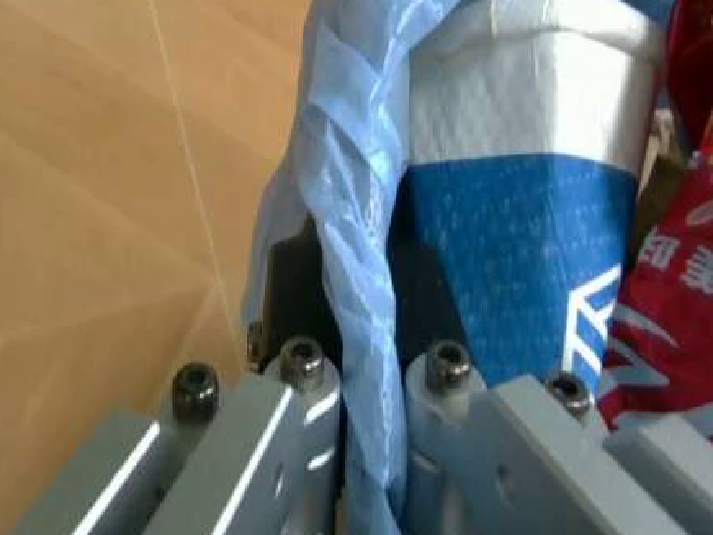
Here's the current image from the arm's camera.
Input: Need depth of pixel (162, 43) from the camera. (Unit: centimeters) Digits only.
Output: 66.9
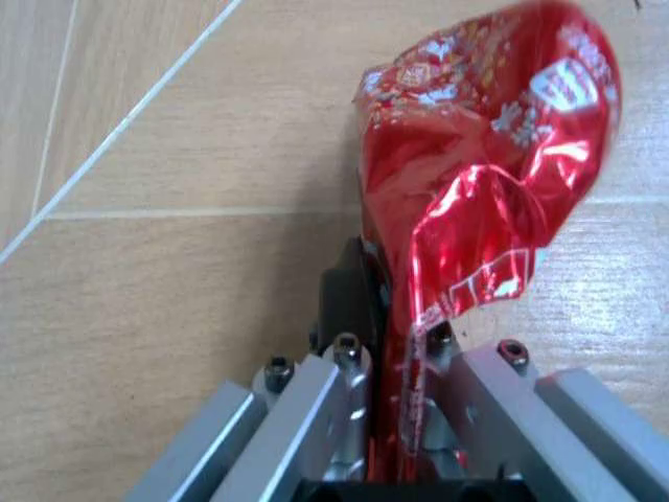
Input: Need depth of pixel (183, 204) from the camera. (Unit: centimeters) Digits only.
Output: 17.8
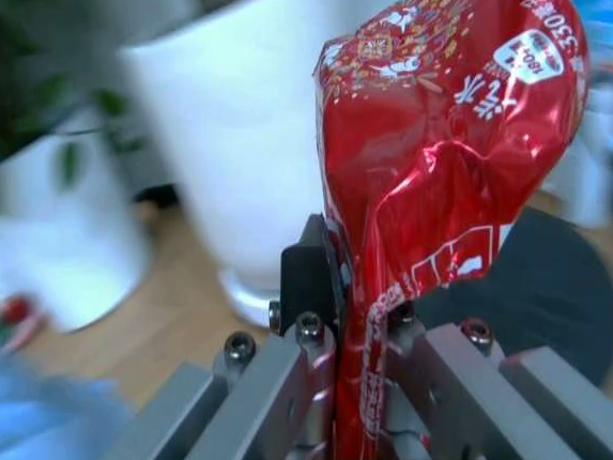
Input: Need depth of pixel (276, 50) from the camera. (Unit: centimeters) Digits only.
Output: 49.2
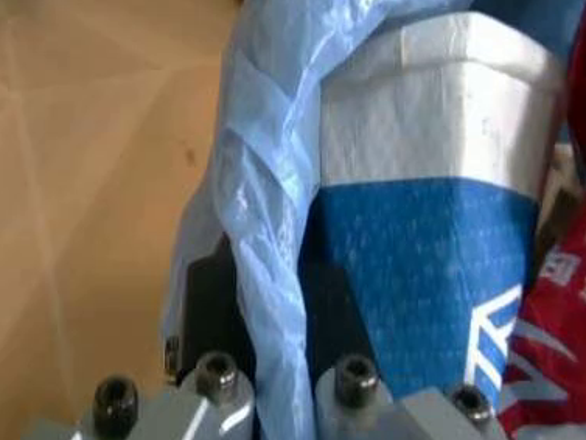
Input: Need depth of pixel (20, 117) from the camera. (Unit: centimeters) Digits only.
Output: 58.2
